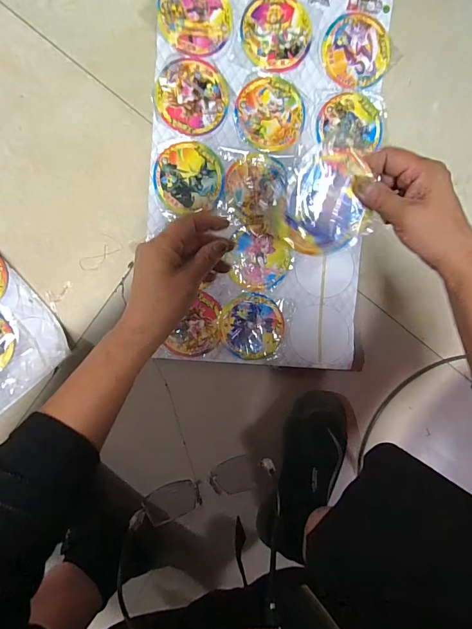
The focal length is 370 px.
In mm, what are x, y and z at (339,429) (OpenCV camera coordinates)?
(158, 175, 556)

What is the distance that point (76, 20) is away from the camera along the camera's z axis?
47.5 centimetres

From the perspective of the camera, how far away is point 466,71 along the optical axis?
53.6cm

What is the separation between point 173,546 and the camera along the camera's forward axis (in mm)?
569

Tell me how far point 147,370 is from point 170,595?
0.395 metres

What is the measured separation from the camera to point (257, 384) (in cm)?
56.4

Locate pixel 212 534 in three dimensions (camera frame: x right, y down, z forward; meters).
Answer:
(-0.038, 0.358, 0.595)

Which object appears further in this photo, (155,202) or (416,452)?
(416,452)

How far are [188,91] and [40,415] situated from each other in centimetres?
44.4

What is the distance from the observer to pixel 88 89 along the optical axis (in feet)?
1.602

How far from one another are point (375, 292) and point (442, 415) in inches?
9.32

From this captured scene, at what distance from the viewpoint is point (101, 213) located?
51.5cm

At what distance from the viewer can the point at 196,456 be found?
576mm

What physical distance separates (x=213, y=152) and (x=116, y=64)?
0.168m

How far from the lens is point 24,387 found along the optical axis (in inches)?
20.09

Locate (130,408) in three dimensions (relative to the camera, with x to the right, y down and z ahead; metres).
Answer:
(-0.158, 0.142, 0.552)

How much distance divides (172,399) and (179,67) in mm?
469

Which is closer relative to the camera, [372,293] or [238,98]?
[238,98]

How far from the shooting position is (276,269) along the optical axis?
0.545 metres

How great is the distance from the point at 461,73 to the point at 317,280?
366mm
